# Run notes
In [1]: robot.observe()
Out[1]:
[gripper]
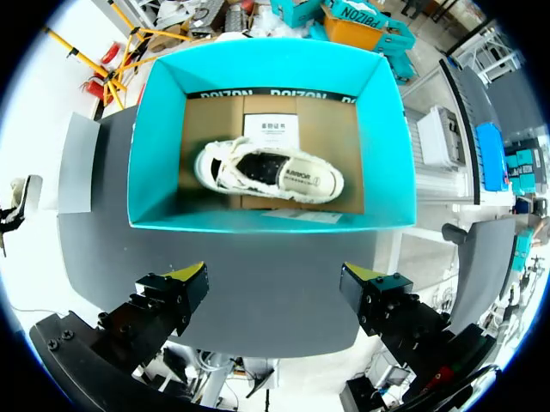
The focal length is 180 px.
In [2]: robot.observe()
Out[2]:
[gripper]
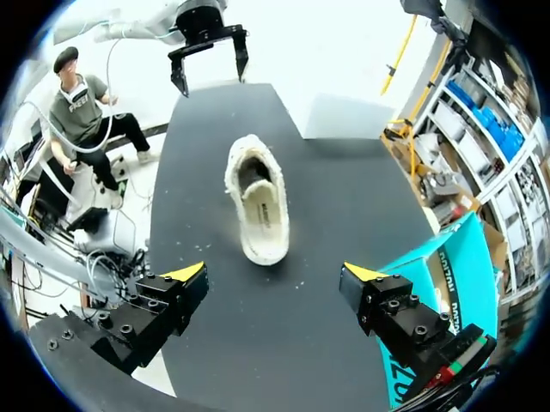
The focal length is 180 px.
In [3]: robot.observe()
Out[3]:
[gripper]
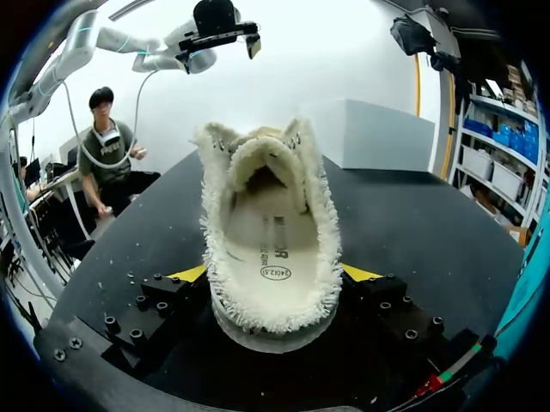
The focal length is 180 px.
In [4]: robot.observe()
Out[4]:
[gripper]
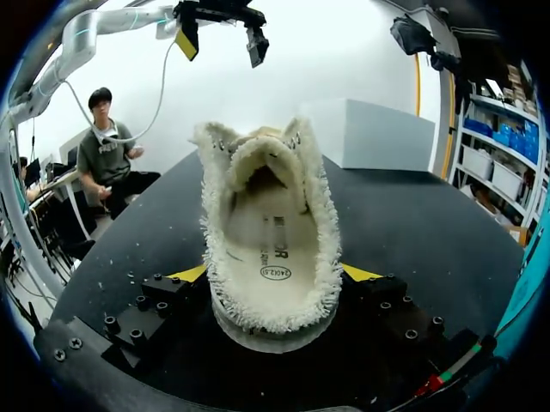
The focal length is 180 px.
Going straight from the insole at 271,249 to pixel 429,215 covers 22.4 cm.
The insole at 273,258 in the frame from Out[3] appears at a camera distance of 10.9 cm.
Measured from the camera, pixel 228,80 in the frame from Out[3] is 115.9 cm away.
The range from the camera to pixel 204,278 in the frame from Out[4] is 9.0 cm.
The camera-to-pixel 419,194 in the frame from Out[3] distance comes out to 24.4 cm.
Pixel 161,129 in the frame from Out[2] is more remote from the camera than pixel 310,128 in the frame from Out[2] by 98.8 cm.
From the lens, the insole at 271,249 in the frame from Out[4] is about 11.7 cm away.
